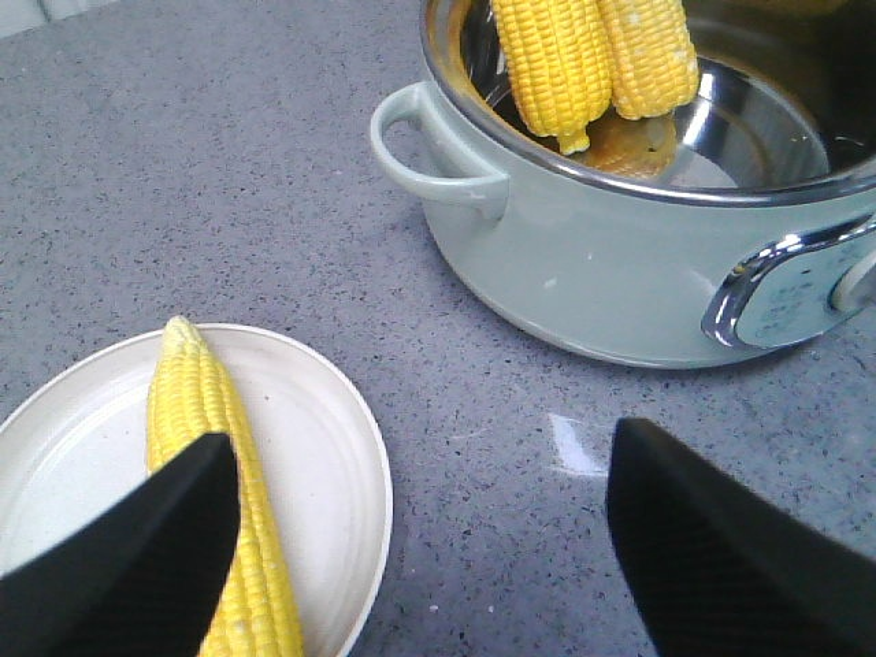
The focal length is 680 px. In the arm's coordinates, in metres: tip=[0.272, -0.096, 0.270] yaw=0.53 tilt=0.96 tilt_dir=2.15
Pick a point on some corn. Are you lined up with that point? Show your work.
Corn: pixel (555, 41)
Spot straight below the gripper: (441, 636)
Offset right in the picture: about 0.060 m
Offset up in the picture: about 0.245 m
Picture right, in the arm's axes = (cos(yaw), sin(yaw)) = (cos(0.53), sin(0.53)) = (0.863, 0.506)
Picture up, in the arm's axes = (-sin(yaw), cos(yaw)) = (-0.506, 0.863)
Move = offset right * picture right + offset up * picture up = 0.060 * (0.863, 0.506) + 0.245 * (-0.506, 0.863) = (-0.072, 0.242) m
New position = tip + move = (0.272, -0.096) + (-0.072, 0.242) = (0.200, 0.146) m
Length of the move = sqrt((-0.072)^2 + 0.242^2) = 0.252 m
Lined up (within 0.02 m)? 0.252 >= 0.02, so no
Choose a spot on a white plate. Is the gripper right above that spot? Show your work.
White plate: pixel (74, 441)
Spot straight below the gripper: (441, 636)
Offset right in the picture: about -0.178 m
Offset up in the picture: about 0.087 m
Picture right, in the arm's axes = (cos(yaw), sin(yaw)) = (cos(0.53), sin(0.53)) = (0.863, 0.506)
Picture up, in the arm's axes = (-sin(yaw), cos(yaw)) = (-0.506, 0.863)
Move = offset right * picture right + offset up * picture up = -0.178 * (0.863, 0.506) + 0.087 * (-0.506, 0.863) = (-0.198, -0.015) m
New position = tip + move = (0.272, -0.096) + (-0.198, -0.015) = (0.074, -0.111) m
Length of the move = sqrt((-0.198)^2 + (-0.015)^2) = 0.199 m
Lined up (within 0.02 m)? 0.199 >= 0.02, so no
